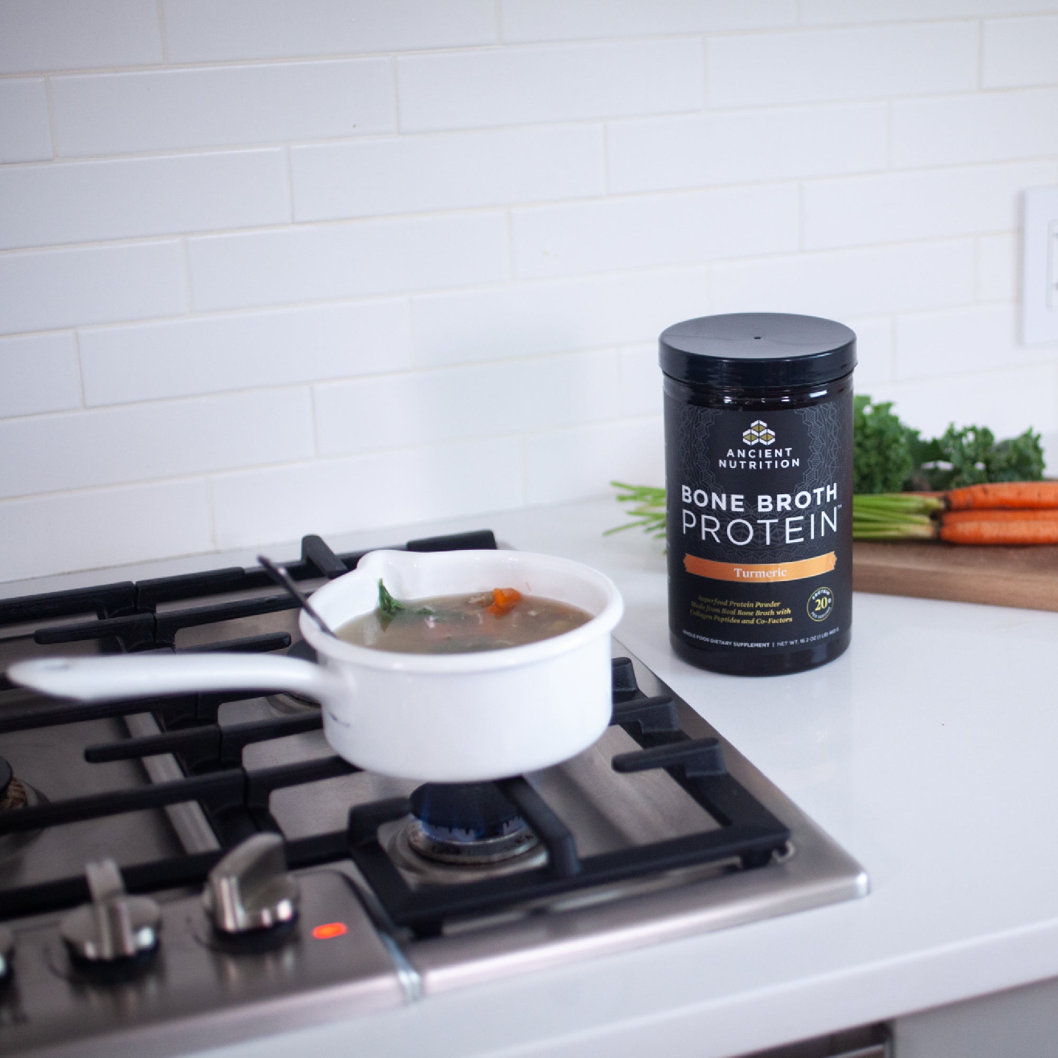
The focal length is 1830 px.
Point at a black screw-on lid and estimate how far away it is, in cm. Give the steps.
Pixel: (756, 350)
Endpoints: (661, 350), (854, 350)
Span in the image = 854 − 661 = 193 px
Real span ≈ 10.1 cm
Depth = focal length × real span ÷ span in the image = 1830 × 10.1 ÷ 193 = 95.8 cm
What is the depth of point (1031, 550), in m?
1.16
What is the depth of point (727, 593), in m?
0.99
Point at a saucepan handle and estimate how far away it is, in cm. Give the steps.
Pixel: (175, 676)
Endpoints: (7, 676), (340, 682)
Span in the image = √((340 − 7)² + (682 − 676)²) = 333 px
Real span ≈ 14.2 cm
Depth = focal length × real span ÷ span in the image = 1830 × 14.2 ÷ 333 = 78.0 cm
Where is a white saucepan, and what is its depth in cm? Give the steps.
Pixel: (409, 686)
Endpoints: (11, 678), (608, 669)
Span in the image = √((608 − 11)² + (678 − 669)²) = 597 px
Real span ≈ 26.9 cm
Depth = focal length × real span ÷ span in the image = 1830 × 26.9 ÷ 597 = 82.5 cm
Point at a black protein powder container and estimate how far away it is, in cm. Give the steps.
Pixel: (758, 490)
Endpoints: (758, 312), (762, 674)
Span in the image = √((762 − 758)² + (674 − 312)²) = 362 px
Real span ≈ 19.3 cm
Depth = focal length × real span ÷ span in the image = 1830 × 19.3 ÷ 362 = 97.6 cm
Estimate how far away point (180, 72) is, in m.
1.18
